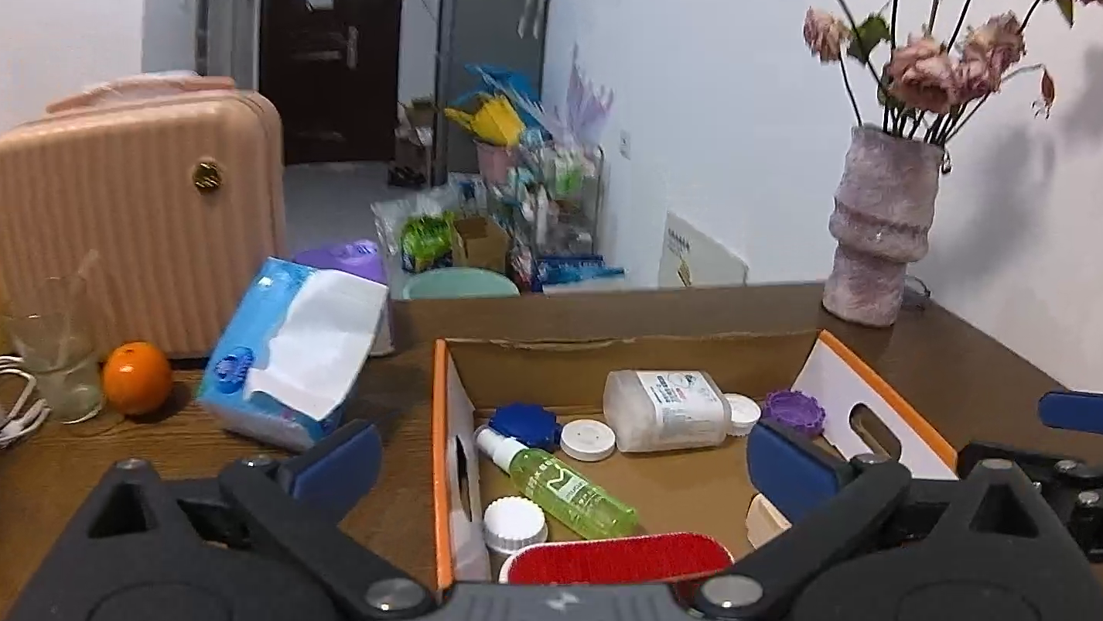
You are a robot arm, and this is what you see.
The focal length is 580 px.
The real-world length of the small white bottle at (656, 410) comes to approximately 9.4 cm.
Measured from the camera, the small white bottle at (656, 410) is 39.5 cm away.
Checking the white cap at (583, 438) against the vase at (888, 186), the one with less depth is the white cap.
